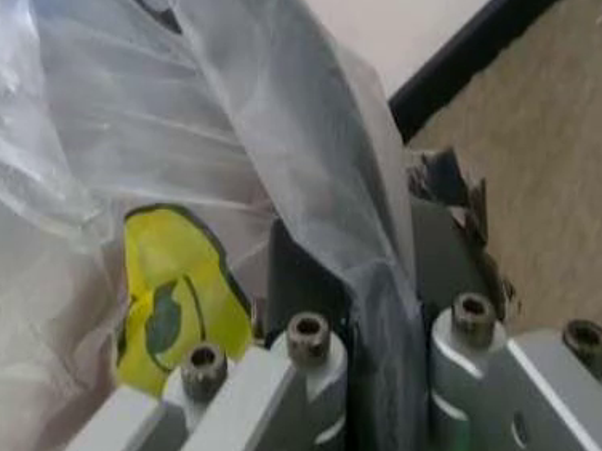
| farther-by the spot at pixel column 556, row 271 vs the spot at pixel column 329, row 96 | 32.9 cm. |
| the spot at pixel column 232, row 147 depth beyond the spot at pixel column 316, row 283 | 3.9 cm. |
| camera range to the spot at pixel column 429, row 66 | 51.6 cm. |
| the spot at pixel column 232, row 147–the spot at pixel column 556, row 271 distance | 37.1 cm. |
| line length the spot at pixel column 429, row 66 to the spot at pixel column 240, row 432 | 48.7 cm. |
